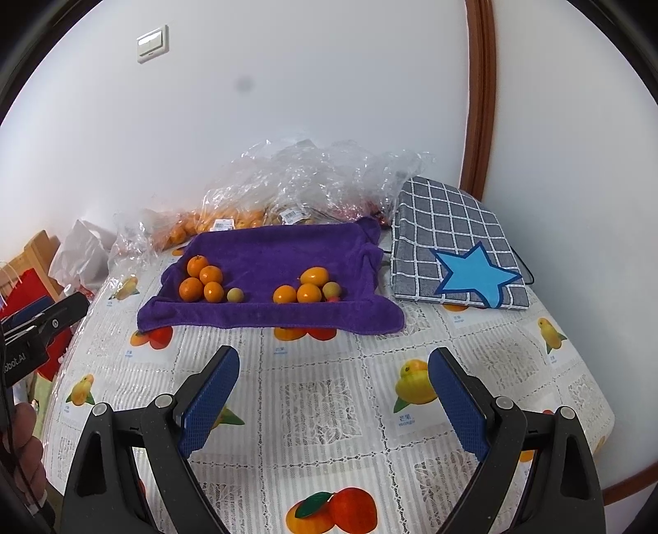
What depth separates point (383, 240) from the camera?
1.606 ft

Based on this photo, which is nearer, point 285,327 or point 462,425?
point 462,425

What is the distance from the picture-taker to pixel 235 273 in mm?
417

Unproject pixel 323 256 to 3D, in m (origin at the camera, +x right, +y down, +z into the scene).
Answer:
(-0.019, -0.043, 0.447)

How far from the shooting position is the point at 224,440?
20.8 cm

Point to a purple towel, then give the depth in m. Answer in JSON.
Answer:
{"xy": [288, 251], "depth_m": 0.464}

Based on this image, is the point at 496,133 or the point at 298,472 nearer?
the point at 298,472

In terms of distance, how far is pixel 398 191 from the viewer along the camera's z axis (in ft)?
1.487

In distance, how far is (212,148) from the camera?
497 millimetres

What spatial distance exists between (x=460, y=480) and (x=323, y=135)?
663 mm

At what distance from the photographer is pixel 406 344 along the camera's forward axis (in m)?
0.303

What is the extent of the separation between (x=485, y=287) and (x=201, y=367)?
42.3cm

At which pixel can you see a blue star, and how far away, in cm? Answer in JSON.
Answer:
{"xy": [476, 275], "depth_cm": 36.6}

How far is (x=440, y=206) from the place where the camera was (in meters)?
0.475

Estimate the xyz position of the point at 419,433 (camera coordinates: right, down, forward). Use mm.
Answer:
(87, 156, 213)

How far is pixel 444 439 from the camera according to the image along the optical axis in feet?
0.669

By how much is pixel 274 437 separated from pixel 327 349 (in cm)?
12.8

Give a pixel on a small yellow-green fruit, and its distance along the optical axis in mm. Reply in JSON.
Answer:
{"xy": [235, 295], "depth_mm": 353}

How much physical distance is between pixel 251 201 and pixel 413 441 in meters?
0.539

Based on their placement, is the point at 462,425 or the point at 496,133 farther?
the point at 496,133
